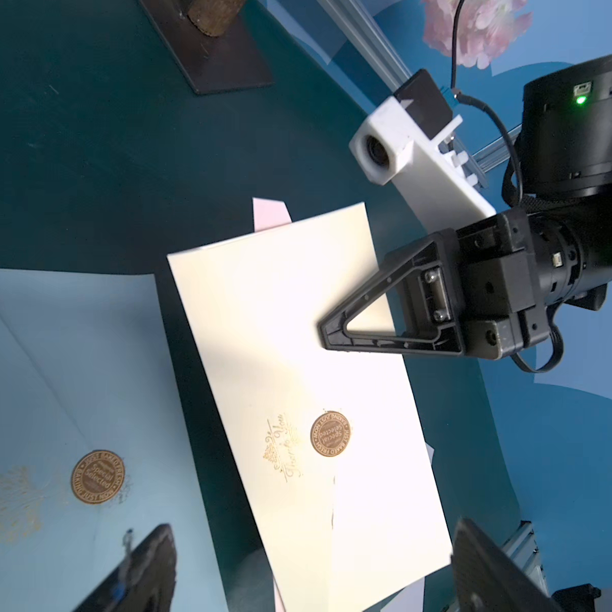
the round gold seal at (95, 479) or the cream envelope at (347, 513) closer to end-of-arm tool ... the cream envelope
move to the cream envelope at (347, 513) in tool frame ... right by 18 millimetres, then down by 85 millimetres, then forward by 68 millimetres
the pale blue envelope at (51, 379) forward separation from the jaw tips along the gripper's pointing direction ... 87 millimetres
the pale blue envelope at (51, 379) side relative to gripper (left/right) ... left
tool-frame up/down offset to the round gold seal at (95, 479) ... down by 58 millimetres
